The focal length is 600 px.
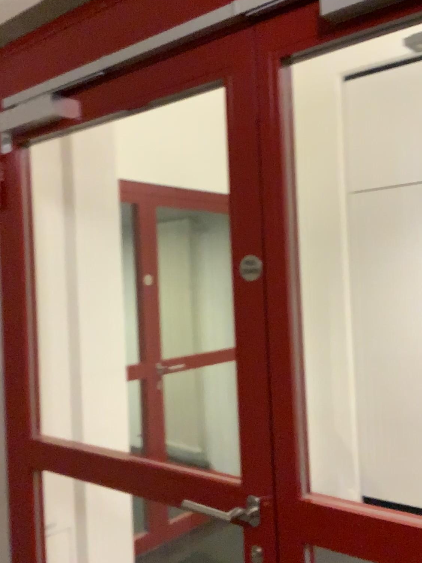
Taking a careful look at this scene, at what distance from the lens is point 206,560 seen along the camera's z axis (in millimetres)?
3304

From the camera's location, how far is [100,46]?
1.67 meters

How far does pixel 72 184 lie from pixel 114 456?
1.22 m

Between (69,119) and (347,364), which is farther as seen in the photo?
(347,364)

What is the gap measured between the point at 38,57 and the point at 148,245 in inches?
54.4

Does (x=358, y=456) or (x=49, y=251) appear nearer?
(x=49, y=251)

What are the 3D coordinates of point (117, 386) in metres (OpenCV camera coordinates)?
(-0.42, 0.47, 2.71)

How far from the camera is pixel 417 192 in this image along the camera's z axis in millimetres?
3831

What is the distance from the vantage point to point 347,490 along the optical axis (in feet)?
14.0

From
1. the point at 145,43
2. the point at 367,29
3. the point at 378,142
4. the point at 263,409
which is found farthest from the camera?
the point at 378,142

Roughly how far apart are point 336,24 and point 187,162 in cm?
289

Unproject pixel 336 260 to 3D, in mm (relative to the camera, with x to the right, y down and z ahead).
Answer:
(869, -148, 4193)

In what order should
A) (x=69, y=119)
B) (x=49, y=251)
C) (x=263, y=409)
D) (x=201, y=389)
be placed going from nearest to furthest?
(x=263, y=409), (x=69, y=119), (x=49, y=251), (x=201, y=389)

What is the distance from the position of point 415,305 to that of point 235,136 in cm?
282

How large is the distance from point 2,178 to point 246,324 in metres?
1.09

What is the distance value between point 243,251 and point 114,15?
0.78m

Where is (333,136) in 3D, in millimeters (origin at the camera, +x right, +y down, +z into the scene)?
(849, -1005, 4180)

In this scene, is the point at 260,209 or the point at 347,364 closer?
the point at 260,209

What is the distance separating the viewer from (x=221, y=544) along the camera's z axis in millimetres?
3464

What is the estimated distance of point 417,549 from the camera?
113 centimetres

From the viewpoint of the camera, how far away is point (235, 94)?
4.49 feet

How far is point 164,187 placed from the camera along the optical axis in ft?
11.3

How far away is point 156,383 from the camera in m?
3.05
